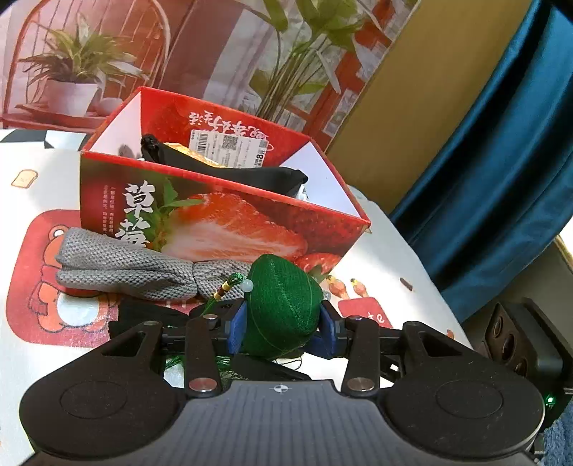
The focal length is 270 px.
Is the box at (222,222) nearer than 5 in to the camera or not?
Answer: no
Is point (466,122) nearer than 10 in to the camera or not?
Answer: no
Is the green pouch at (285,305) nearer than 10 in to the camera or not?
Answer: yes
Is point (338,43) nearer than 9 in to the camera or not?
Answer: no
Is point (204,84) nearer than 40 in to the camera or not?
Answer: yes
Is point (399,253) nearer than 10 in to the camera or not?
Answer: no
